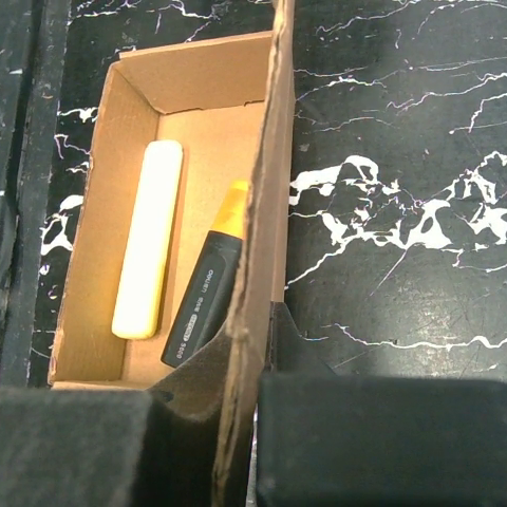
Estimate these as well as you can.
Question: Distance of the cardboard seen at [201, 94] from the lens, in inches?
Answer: It's 10.7 inches away.

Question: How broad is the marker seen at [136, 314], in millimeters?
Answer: I'd put it at 22 millimeters.

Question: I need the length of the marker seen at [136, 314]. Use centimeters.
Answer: Roughly 11.7 centimeters.

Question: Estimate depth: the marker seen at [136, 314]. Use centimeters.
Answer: The camera is 24.0 centimeters from the marker seen at [136, 314].

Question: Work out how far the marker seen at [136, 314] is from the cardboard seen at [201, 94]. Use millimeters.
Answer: Approximately 134 millimeters.

